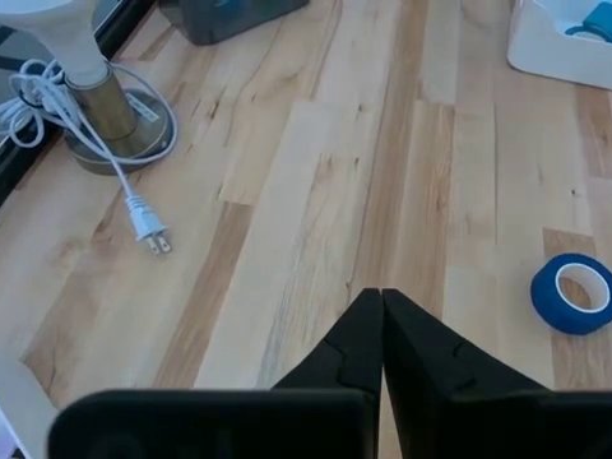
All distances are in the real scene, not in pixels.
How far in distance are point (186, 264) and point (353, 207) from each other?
6.09 inches

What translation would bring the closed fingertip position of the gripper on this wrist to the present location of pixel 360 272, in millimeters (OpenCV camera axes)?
(26, 16, 239)

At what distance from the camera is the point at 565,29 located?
0.503 metres

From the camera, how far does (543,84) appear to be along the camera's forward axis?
46.3 centimetres

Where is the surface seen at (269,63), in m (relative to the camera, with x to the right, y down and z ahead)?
(-0.042, -0.197, 0.495)

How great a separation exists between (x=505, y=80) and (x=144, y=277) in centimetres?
44.1

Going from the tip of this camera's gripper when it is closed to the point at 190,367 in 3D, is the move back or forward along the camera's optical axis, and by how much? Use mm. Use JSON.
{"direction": "forward", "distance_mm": 205}

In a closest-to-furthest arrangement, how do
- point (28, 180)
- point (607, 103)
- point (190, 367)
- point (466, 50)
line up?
point (190, 367) → point (28, 180) → point (607, 103) → point (466, 50)

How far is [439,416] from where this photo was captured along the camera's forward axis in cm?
6.0

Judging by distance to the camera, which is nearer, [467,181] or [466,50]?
[467,181]

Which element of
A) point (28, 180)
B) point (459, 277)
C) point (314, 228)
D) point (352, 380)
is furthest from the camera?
point (28, 180)

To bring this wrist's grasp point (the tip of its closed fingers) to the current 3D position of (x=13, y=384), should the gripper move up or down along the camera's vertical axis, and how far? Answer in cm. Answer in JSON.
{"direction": "down", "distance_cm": 7.5}

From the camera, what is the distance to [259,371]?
1.011ft

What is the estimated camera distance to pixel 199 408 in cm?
3.6

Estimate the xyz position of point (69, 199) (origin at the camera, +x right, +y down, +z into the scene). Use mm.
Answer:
(-216, -27, 399)

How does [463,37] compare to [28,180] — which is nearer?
[28,180]

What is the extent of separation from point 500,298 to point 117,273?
0.318 meters

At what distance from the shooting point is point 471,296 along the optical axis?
33.1cm

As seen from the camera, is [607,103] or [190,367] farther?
[607,103]

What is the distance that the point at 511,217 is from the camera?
1.209ft

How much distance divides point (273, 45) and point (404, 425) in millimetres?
510

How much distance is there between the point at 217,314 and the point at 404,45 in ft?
1.292

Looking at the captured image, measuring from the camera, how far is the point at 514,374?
6.0 centimetres

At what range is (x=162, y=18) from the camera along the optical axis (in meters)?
0.547

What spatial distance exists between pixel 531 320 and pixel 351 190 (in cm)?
19.3

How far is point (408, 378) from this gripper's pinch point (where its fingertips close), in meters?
0.033

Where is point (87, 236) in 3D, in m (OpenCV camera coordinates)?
(-0.190, 0.006, 0.377)
